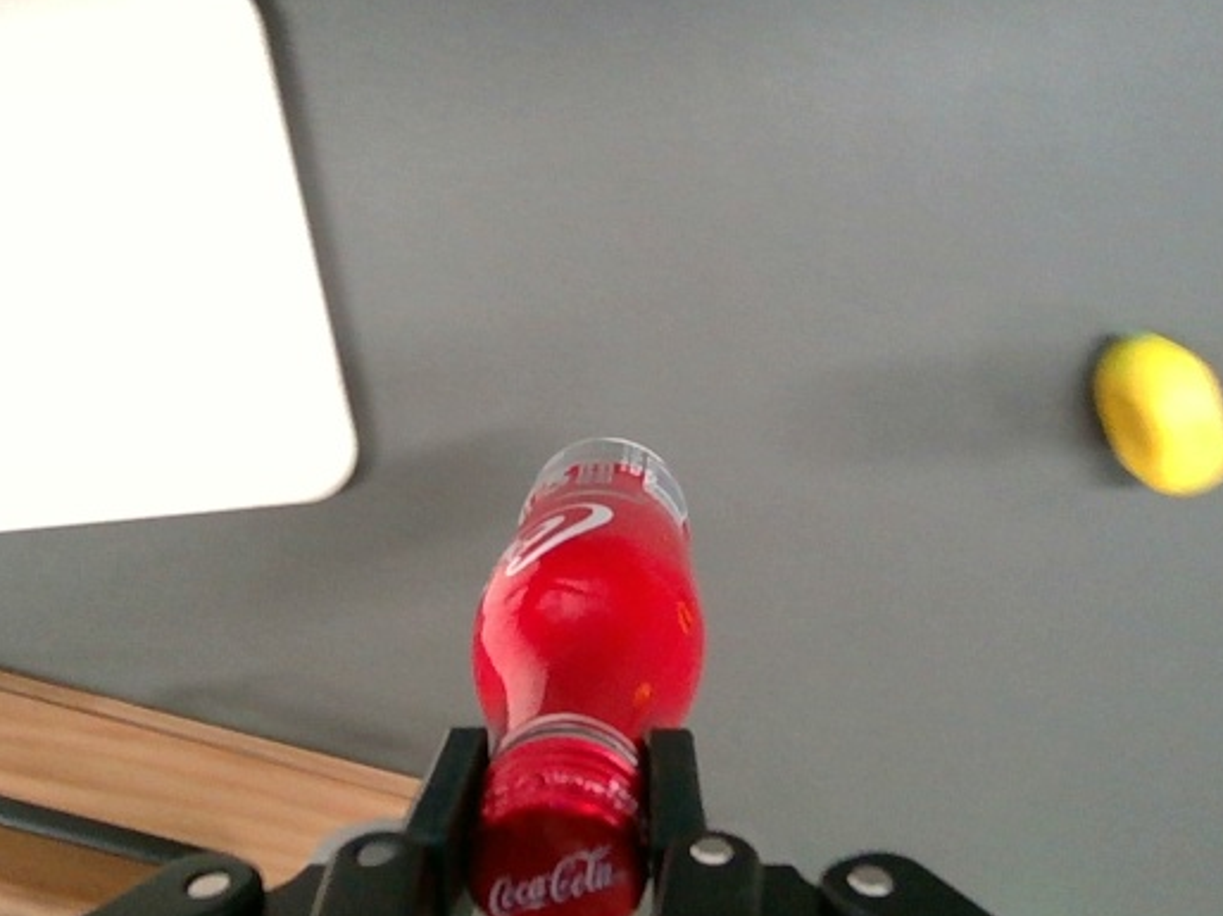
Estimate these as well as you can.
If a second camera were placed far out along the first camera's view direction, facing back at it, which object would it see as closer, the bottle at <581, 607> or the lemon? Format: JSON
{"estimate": "the lemon"}
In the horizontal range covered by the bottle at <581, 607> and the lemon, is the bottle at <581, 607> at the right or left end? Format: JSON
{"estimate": "left"}
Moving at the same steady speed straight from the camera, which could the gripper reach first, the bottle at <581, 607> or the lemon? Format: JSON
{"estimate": "the bottle"}
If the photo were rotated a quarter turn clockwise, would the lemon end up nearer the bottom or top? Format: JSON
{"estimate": "bottom"}
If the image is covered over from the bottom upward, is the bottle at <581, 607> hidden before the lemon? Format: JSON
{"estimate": "yes"}
